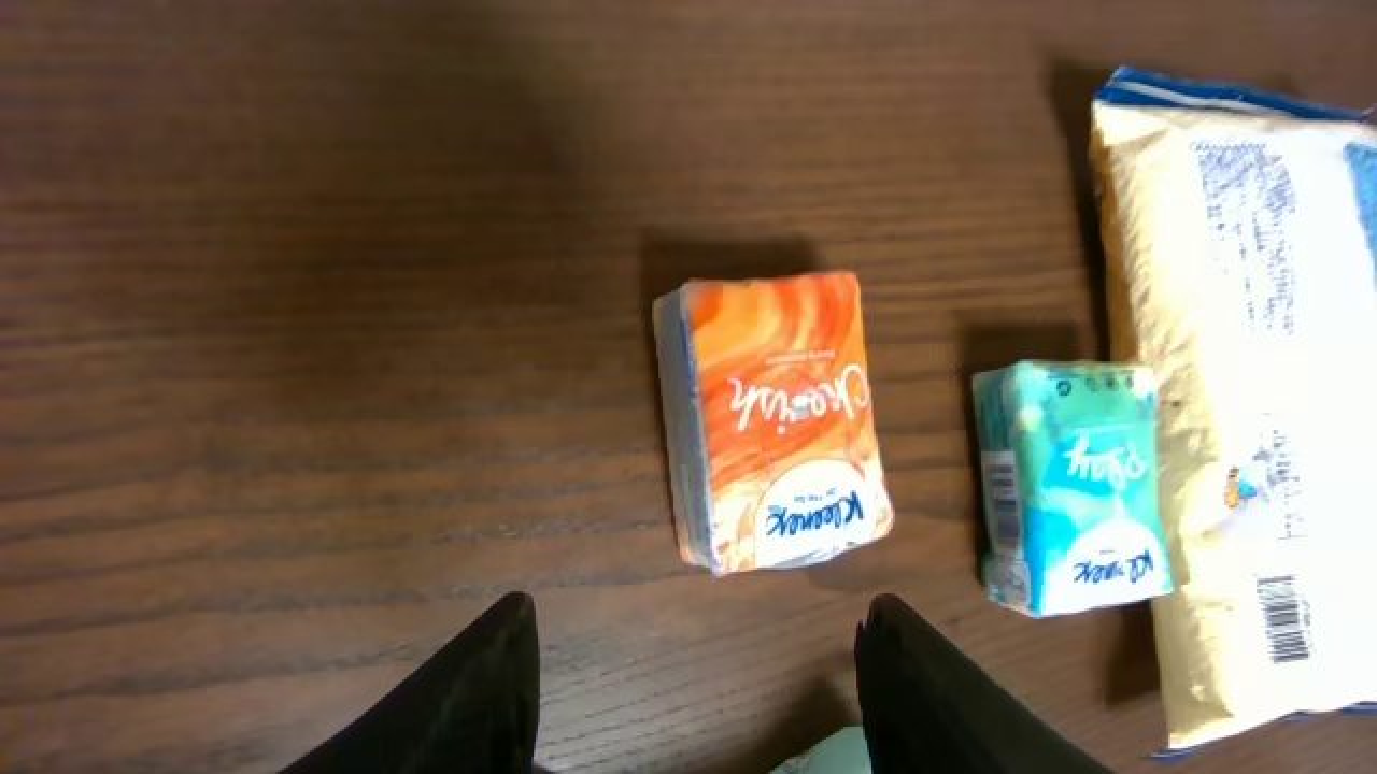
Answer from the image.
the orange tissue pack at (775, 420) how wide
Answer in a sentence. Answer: Side to side, the width of the orange tissue pack at (775, 420) is about 5.4 centimetres.
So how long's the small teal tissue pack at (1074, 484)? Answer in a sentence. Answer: Based on the photo, the length of the small teal tissue pack at (1074, 484) is estimated at 7.2 centimetres.
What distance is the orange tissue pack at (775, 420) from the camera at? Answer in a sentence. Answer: The estimated depth of the orange tissue pack at (775, 420) from the camera is 17.0 centimetres.
